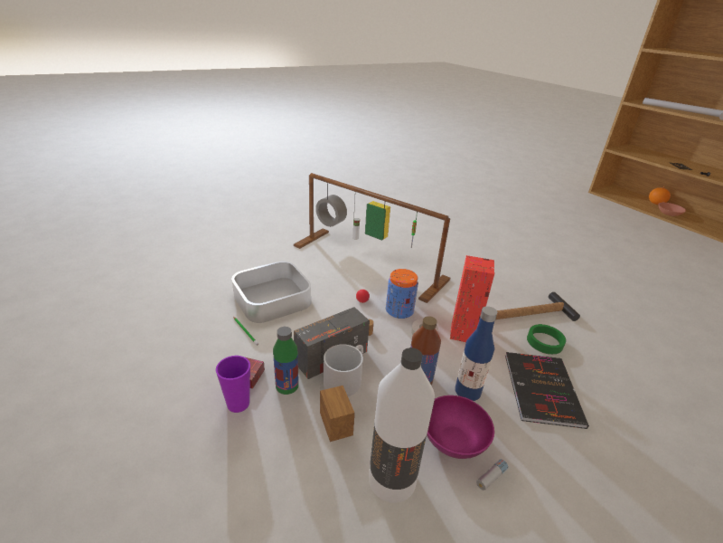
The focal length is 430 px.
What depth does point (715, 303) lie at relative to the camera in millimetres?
1344

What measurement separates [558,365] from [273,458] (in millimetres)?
706

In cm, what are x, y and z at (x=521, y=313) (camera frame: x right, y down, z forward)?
(45.1, 11.9, 121.6)

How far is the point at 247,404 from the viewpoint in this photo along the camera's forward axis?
0.90 meters

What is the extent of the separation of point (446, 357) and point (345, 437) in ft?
1.13

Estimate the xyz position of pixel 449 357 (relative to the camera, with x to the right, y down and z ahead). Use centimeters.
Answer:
(22.0, 21.6, 107.3)

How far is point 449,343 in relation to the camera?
44.03 inches

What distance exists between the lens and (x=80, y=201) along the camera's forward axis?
5.612ft

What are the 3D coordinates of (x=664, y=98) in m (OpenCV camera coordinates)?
(1.350, -0.771, 1.912)

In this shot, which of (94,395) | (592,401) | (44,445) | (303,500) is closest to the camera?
(303,500)

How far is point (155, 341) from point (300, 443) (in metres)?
0.48

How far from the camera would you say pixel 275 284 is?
1.29 m

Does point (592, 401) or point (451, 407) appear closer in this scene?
point (451, 407)

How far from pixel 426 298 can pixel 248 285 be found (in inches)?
20.68

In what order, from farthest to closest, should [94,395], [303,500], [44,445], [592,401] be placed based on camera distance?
[592,401], [94,395], [44,445], [303,500]

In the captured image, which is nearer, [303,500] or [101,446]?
[303,500]

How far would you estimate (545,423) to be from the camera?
918mm

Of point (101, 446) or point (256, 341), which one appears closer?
point (101, 446)

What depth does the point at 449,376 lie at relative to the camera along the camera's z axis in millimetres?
1018

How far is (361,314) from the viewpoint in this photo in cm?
103.6

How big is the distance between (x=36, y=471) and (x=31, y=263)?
801mm

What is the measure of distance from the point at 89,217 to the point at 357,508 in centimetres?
145.1

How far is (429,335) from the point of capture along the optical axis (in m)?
0.92
